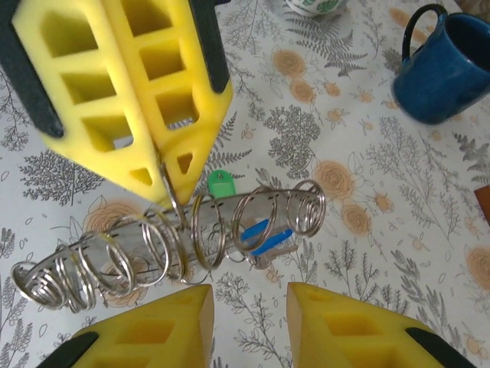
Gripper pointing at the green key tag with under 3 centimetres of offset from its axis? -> no
